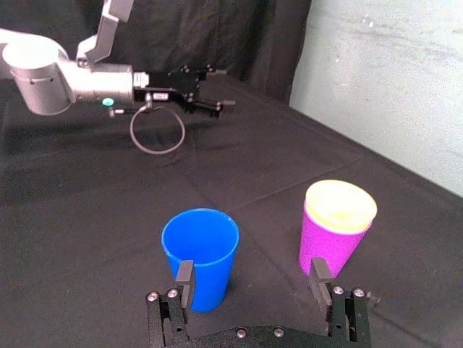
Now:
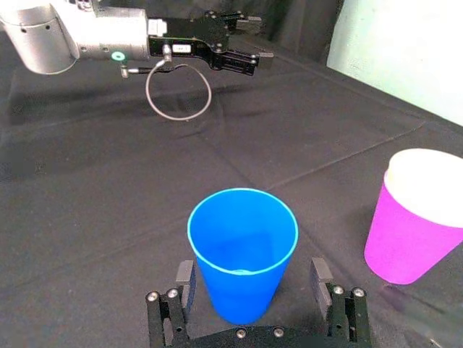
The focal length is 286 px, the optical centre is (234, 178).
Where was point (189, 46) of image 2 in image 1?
[166, 95]
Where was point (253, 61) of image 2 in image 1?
[218, 108]
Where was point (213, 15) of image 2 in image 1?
[187, 69]
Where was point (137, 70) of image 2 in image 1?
[123, 111]
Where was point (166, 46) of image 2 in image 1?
[147, 94]
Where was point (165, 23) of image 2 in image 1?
[147, 76]
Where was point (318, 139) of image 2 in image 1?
[273, 169]
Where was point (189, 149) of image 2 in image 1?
[165, 178]
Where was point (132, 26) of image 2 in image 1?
[120, 79]
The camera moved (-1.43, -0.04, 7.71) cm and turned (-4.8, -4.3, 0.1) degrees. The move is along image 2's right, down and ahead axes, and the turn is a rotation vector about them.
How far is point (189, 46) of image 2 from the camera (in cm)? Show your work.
Same point in image 1: (166, 95)
Lens distortion: small
With the camera's turn undone = (166, 95) rotated by (4.8, 4.3, -0.1) degrees = (187, 70)
Shift in y = 70 - 46 = 24 px
Pixels from centre = 70 - 178 = -108 px
Depth = (focal length * move down - pixels from centre * move ahead) / shift = (286 * (-0.04) - (-108) * 7.71) / 24 = (-11.44 - (-832.68)) / 24 = 821.24 / 24 = 34.2 cm
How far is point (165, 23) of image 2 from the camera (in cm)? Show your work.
Same point in image 1: (147, 76)
Lens distortion: small
With the camera's turn undone = (147, 76) rotated by (4.8, 4.3, -0.1) degrees = (167, 51)
Shift in y = 51 - 23 = 28 px
Pixels from centre = 51 - 178 = -127 px
Depth = (focal length * move down - pixels from centre * move ahead) / shift = (286 * (-0.04) - (-127) * 7.71) / 28 = (-11.44 - (-979.17)) / 28 = 967.73 / 28 = 34.6 cm
